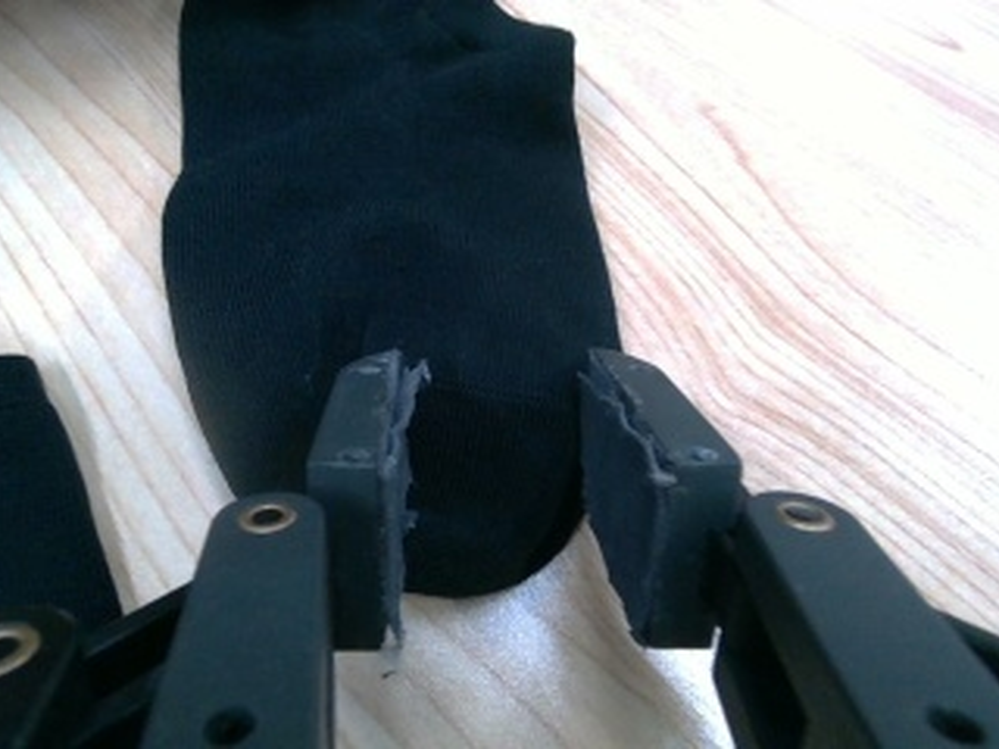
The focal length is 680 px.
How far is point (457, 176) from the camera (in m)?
0.125
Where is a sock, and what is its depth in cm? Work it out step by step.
Location: (379, 213)
Endpoints: (170, 298), (610, 298)
Size in pixels = 610 − 170 = 440 px
True size ≈ 7.5 cm
Depth = focal length × true size / size in pixels = 680 × 7.5 / 440 = 11.6 cm
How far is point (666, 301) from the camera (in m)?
0.126
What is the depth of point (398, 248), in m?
0.109
